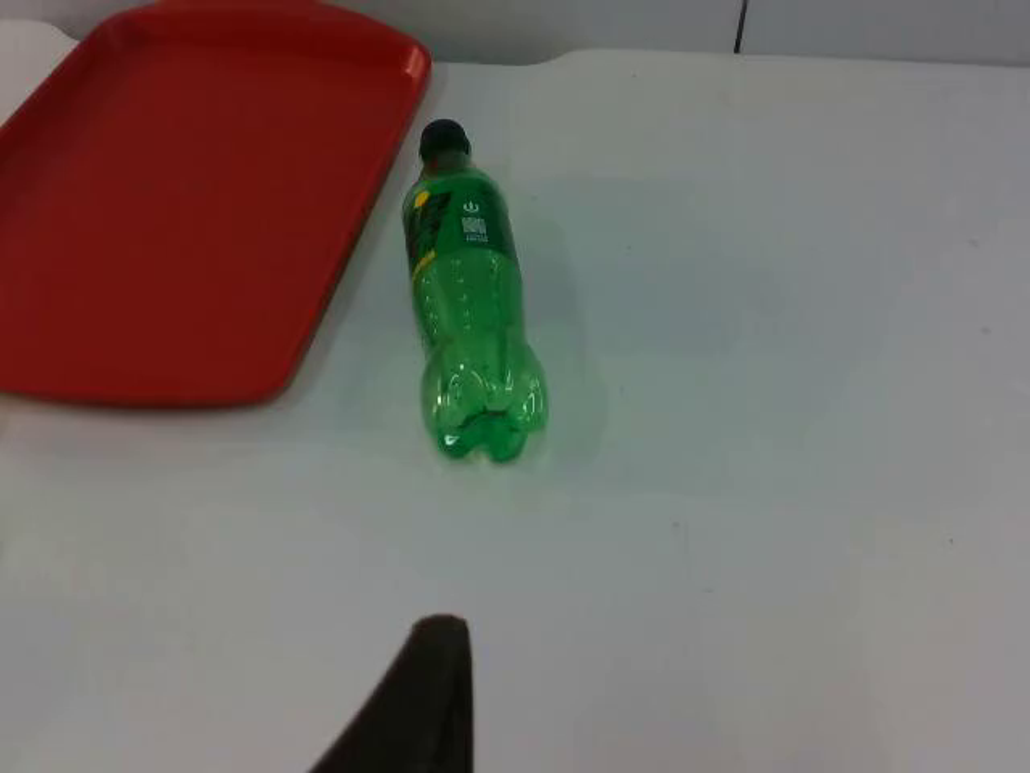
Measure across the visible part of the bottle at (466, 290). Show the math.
True size ≈ 5.5 cm
Edges: (414, 296), (520, 285)
Size in the image = √((520 - 414)² + (296 - 285)²) = 107 px
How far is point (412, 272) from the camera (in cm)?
52.4
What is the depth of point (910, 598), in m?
0.437
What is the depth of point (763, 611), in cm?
43.3
